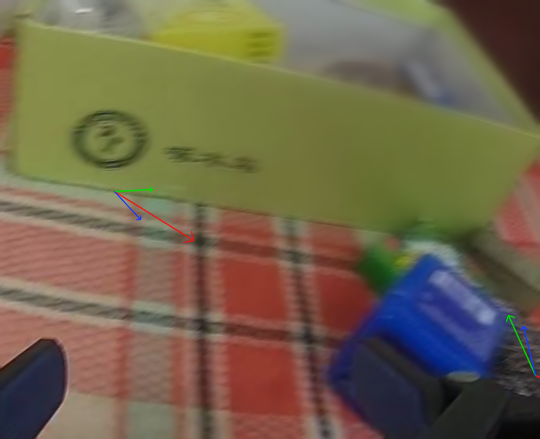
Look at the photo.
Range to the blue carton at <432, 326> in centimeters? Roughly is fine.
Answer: 22 cm
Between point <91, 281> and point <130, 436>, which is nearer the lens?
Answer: point <130, 436>
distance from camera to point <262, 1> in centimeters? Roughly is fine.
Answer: 39 cm
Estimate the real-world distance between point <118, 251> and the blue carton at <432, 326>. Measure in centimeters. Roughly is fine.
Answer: 14 cm
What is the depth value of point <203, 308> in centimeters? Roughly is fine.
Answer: 26 cm
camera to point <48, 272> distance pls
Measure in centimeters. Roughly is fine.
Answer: 24 cm
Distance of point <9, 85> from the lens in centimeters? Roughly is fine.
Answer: 32 cm
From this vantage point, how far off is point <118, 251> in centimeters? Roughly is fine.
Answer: 26 cm
